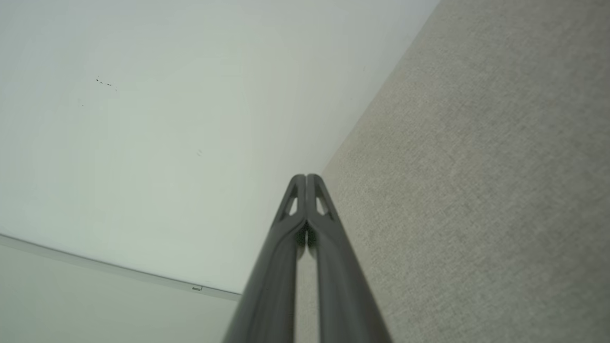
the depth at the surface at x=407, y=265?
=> Maybe 0.203 meters.
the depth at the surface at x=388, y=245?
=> Maybe 0.230 meters.
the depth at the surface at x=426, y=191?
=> Maybe 0.214 meters.
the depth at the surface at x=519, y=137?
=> Maybe 0.161 meters.
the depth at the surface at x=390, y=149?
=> Maybe 0.285 meters.
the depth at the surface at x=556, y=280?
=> Maybe 0.121 meters.
